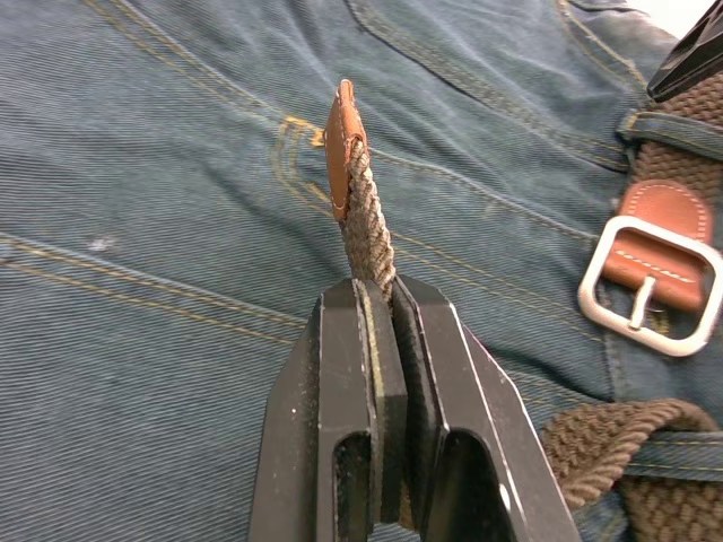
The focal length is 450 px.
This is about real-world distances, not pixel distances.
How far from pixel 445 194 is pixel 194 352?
0.10 m

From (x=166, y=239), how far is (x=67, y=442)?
5.8 centimetres

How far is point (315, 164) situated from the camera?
15.7cm

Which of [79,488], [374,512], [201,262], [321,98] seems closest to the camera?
[374,512]

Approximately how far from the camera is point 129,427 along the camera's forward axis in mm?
107

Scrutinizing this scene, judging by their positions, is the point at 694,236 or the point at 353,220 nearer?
the point at 353,220

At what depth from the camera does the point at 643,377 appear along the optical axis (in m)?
0.14

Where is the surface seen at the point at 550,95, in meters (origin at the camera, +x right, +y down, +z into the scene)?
(0.097, -0.088, 0.221)

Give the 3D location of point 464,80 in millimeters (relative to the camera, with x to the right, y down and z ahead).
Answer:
(50, -88, 206)

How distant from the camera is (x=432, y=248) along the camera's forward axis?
14.7 centimetres

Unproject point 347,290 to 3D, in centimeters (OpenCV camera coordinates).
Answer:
(-0.2, 0.4, 7.9)

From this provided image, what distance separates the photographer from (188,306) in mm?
124

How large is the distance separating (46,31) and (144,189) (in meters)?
0.08

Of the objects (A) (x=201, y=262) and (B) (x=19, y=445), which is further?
(A) (x=201, y=262)

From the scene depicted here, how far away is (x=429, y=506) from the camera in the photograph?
2.48 inches

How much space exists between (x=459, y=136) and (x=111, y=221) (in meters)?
0.13

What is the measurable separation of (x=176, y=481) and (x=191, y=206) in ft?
0.26

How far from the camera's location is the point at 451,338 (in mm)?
68

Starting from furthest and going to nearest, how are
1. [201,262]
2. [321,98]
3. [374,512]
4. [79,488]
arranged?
[321,98] → [201,262] → [79,488] → [374,512]

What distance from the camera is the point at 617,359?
0.14 m

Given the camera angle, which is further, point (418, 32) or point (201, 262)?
point (418, 32)

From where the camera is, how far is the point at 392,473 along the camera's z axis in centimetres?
6.6

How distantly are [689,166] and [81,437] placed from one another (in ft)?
0.75
